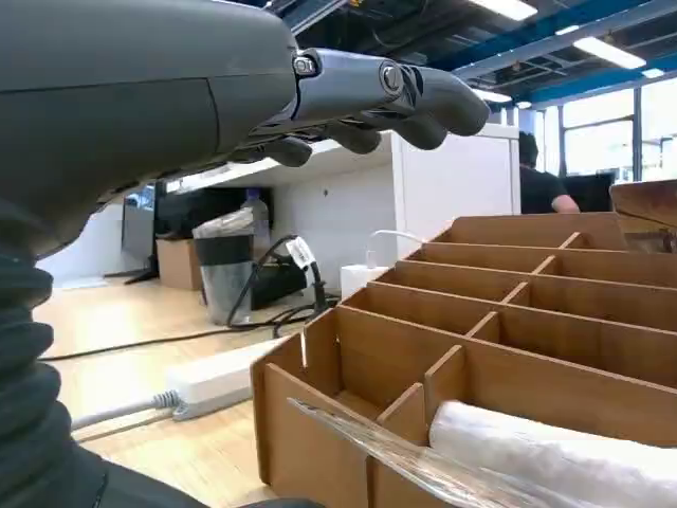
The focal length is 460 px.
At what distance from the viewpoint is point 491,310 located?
0.632 ft

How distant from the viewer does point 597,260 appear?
7.65 inches

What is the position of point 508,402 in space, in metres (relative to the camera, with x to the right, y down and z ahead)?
(0.062, 0.055, 0.162)

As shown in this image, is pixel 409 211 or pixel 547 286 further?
pixel 409 211

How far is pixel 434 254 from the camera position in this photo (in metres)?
0.276

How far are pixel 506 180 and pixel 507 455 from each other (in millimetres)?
460

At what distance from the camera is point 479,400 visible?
6.85 inches

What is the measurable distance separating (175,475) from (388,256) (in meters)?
0.260

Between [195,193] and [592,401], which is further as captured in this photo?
[195,193]

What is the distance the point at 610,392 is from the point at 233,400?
0.942ft

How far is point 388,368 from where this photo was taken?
225mm

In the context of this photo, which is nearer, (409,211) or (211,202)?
(409,211)

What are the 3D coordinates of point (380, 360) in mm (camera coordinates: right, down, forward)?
(21, 54, 230)

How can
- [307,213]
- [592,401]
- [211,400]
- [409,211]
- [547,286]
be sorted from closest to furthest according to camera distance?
[592,401] < [547,286] < [211,400] < [409,211] < [307,213]

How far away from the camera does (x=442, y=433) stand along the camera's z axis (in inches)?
6.45

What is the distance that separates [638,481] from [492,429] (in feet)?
0.155

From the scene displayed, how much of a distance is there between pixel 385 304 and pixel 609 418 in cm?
13.6

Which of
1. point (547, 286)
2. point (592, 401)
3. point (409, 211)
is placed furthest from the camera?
point (409, 211)

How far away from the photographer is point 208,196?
107.5 centimetres

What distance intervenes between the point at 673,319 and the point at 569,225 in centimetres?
8.4

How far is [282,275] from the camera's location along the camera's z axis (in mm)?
816

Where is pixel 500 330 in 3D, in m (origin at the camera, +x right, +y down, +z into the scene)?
(0.069, 0.032, 0.188)

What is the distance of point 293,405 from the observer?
0.207m
